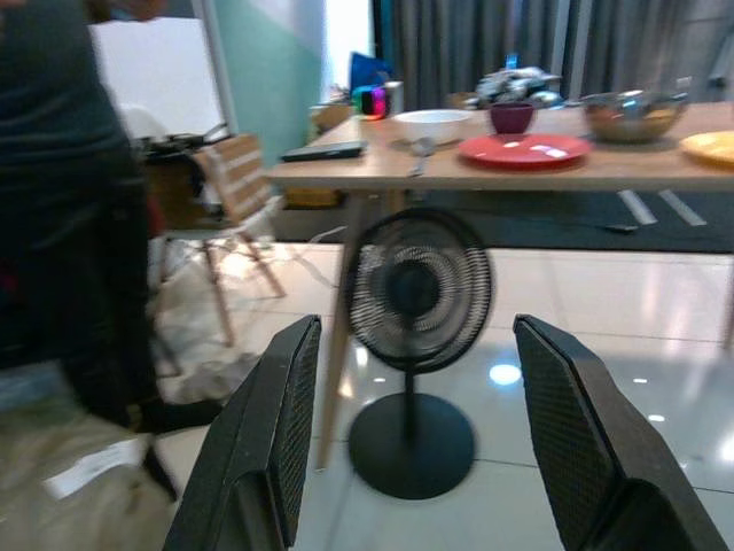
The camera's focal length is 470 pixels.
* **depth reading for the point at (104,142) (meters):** 0.825
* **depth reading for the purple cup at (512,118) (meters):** 0.832
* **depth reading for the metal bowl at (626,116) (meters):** 0.777
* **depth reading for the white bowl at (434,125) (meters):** 0.834
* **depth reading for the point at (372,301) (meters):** 0.836
